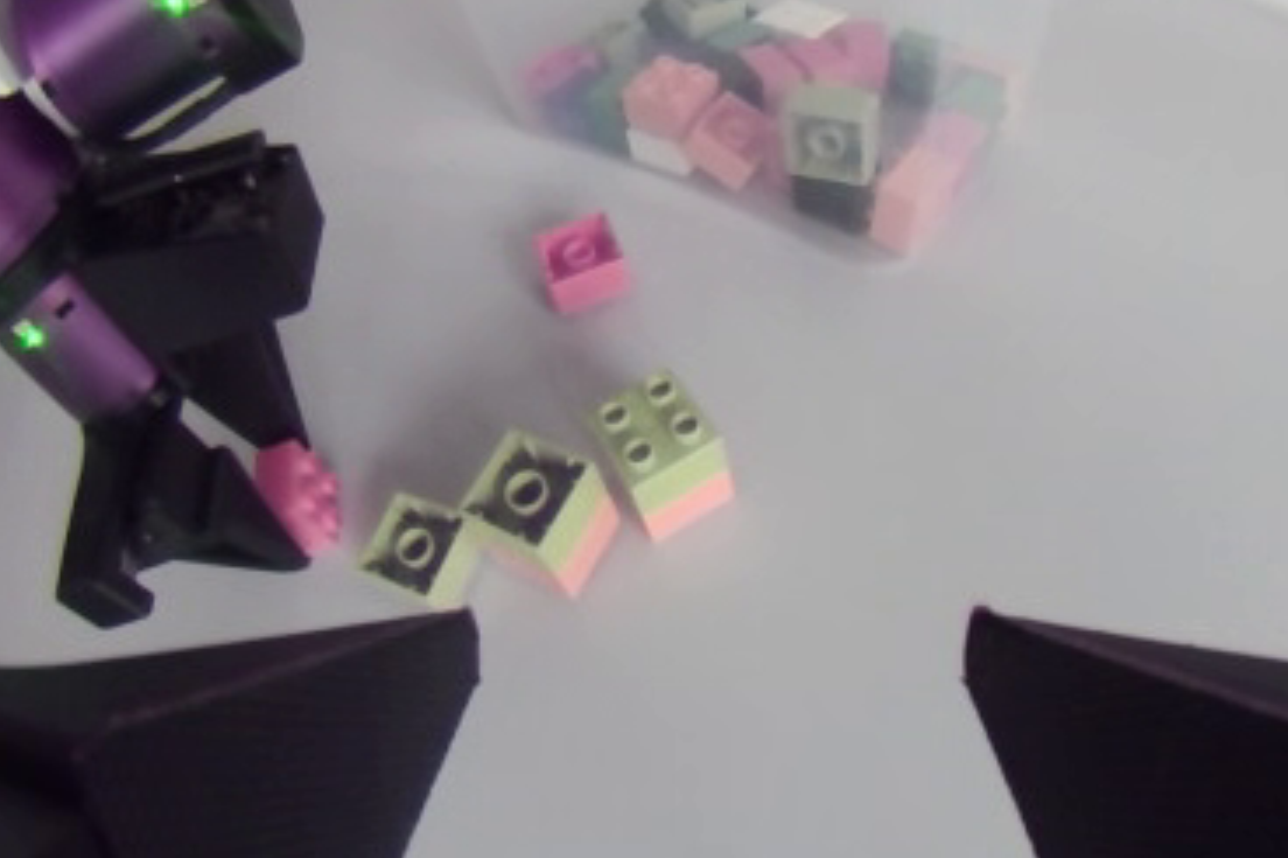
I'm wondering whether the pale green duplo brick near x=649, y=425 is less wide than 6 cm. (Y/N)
Y
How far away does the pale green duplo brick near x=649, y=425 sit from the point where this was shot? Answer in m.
0.239
